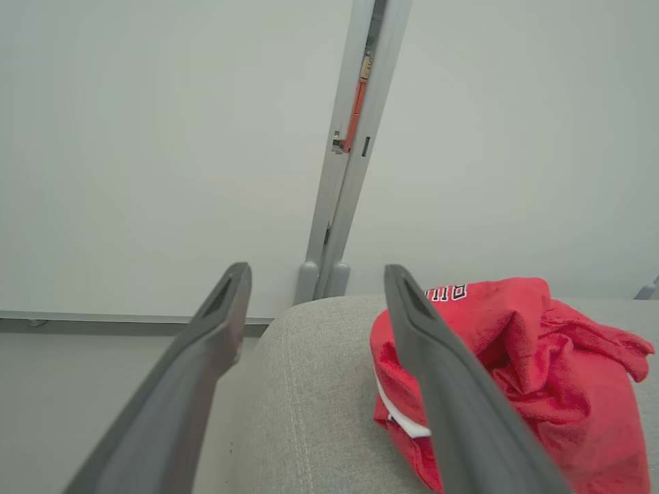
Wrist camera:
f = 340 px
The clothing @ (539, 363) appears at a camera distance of 19.5 cm.
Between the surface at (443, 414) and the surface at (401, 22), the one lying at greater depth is the surface at (401, 22).
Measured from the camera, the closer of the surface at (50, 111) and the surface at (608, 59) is the surface at (50, 111).
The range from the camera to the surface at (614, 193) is 75.9 cm.
